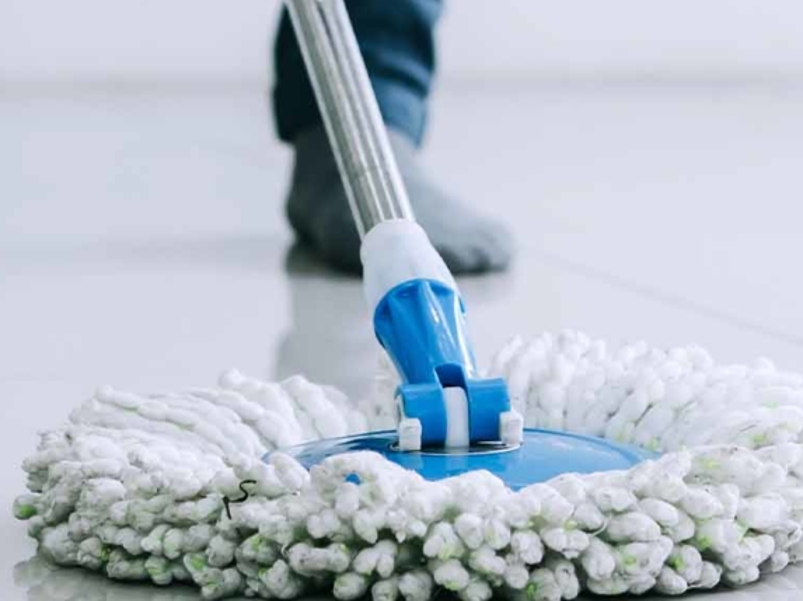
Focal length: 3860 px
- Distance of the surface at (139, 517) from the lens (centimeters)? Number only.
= 154.0
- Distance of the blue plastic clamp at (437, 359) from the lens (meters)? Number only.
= 1.622
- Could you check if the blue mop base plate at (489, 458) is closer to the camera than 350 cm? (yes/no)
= Yes
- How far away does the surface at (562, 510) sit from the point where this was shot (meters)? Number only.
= 1.491
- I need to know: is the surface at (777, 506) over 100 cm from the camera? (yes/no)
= Yes
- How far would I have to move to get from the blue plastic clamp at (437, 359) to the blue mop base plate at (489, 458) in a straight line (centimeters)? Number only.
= 5.8
